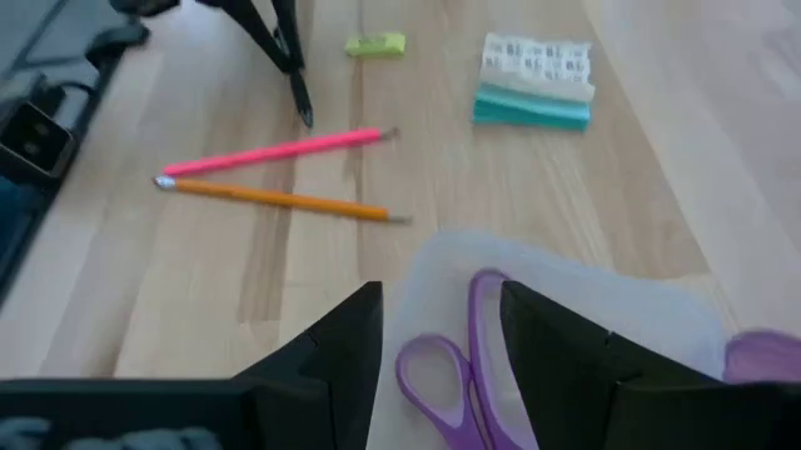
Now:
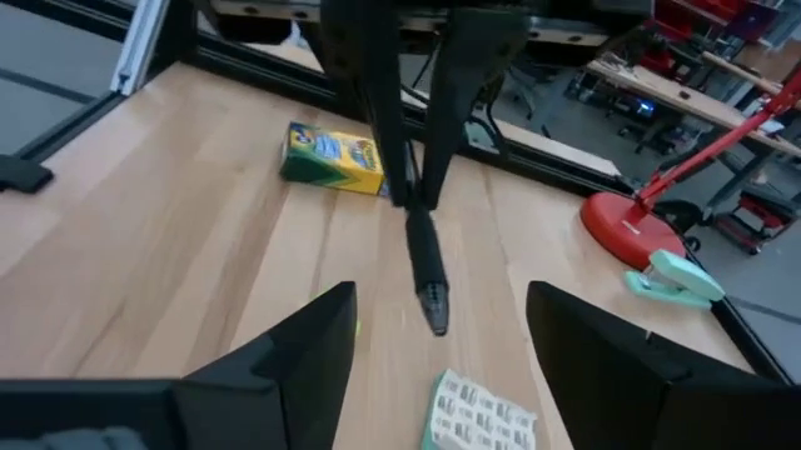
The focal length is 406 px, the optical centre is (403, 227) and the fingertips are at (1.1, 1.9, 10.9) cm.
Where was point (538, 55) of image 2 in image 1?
out of view
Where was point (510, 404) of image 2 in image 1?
[559, 44]
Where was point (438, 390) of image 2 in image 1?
[484, 54]
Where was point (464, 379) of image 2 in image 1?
[507, 37]
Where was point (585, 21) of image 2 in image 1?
out of view
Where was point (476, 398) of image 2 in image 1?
[522, 50]
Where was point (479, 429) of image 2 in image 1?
[528, 69]
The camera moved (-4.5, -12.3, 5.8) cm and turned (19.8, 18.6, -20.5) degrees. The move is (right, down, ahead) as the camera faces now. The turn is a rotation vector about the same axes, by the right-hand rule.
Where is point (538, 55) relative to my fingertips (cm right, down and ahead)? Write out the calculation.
Match in image 1: out of view, so can't triangulate
Depth by eye ~ 20.1 cm
Right of the camera = (x - centre x) * depth / focal length = (538 - 403) * 20.1 / 406 = 6.7 cm
Down from the camera = (y - centre y) * depth / focal length = (55 - 227) * 20.1 / 406 = -8.5 cm
Offset = (right, down, depth) - fingertips = (6.7, -8.5, 20.1) - (1.1, 1.9, 10.9) = (5.6, -10.4, 9.2) cm
Would closing now pinch that exact spot? no
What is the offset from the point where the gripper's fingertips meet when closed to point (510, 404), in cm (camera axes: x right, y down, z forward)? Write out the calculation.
Match in image 1: (559, 44)
Lens distortion: small
With the camera's turn undone = (559, 44) rotated by (-19.8, -18.6, 20.5) degrees = (439, 235)
Shift in y = 235 - 404 = -169 px
Pixels from centre = 235 - 227 = 8 px
Depth = (focal length * move down - pixels from centre * move ahead) / shift = (406 * (-12.3) - 8 * 5.8) / (-169) = (-4993.8 - 46.4) / (-169) = -5040.2 / (-169) = 29.8 cm
Right of the camera = (x - centre x) * depth / focal length = (510 - 403) * 29.8 / 406 = 7.9 cm
Down from the camera = (y - centre y) * depth / focal length = (404 - 227) * 29.8 / 406 = 13.0 cm
Offset = (right, down, depth) - fingertips = (7.9, 13.0, 29.8) - (1.1, 1.9, 10.9) = (6.8, 11.1, 18.9) cm
Would closing now pinch that exact spot? no
